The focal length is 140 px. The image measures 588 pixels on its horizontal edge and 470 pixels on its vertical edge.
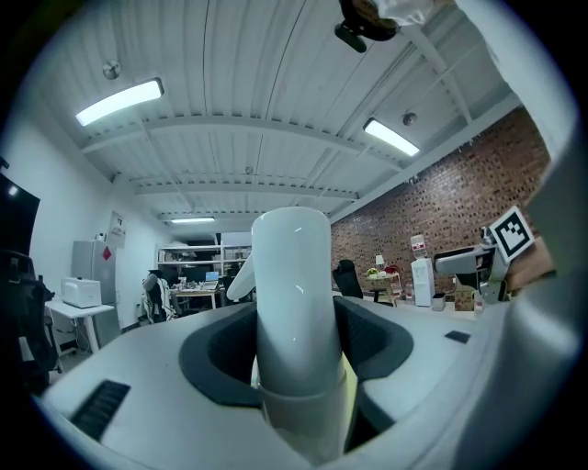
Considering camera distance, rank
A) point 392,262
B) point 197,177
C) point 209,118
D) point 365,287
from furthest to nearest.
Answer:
point 365,287, point 392,262, point 197,177, point 209,118

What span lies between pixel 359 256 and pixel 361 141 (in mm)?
2900

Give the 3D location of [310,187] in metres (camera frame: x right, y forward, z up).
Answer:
(0.316, 3.230, 1.033)

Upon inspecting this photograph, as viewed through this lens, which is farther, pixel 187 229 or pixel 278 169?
pixel 187 229

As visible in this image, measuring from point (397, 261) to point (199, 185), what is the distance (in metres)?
4.465

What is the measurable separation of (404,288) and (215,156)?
4327 millimetres

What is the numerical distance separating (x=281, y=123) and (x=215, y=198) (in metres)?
2.455

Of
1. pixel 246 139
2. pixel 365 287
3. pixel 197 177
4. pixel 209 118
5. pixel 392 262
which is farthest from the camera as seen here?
pixel 365 287

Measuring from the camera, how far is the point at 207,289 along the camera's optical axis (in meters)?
2.523

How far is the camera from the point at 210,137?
1520 mm

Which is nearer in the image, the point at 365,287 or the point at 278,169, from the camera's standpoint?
the point at 278,169

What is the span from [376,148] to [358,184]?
1.204m

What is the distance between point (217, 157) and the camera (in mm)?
1909

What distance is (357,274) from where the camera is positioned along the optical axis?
3743mm

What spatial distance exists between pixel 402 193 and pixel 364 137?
1497 millimetres

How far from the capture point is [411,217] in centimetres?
234.9

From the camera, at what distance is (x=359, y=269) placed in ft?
12.088

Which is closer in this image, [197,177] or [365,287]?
[197,177]

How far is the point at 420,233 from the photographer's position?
7.165 feet

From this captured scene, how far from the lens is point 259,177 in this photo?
2615 mm

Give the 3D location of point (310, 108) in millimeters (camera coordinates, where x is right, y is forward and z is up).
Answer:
(162, 1375, 1500)

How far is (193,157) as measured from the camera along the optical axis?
1763 millimetres

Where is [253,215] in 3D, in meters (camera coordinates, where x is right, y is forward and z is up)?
(-1.365, 4.210, 0.487)
